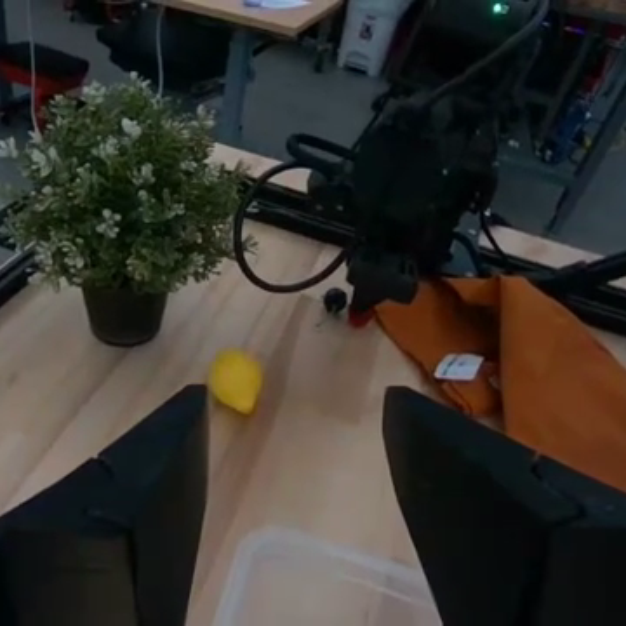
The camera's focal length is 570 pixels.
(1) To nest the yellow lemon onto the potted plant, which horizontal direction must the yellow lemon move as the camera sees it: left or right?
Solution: left
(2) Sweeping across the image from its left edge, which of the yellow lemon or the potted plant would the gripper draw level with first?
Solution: the potted plant
